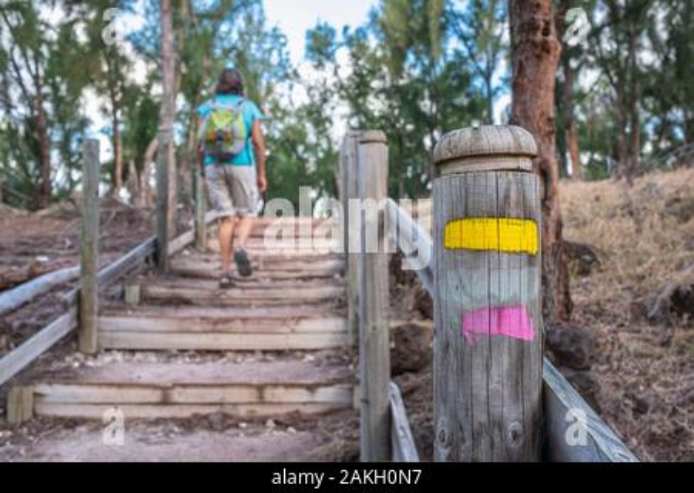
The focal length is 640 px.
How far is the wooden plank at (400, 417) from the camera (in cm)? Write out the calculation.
Edge pixels: (393, 381), (397, 461)
Real size ≈ 27.4 cm
Size in the image = √((397 - 393)² + (461 - 381)²) = 80 px
Depth = focal length × real size / size in the image = 640 × 27.4 / 80 = 219.2 cm
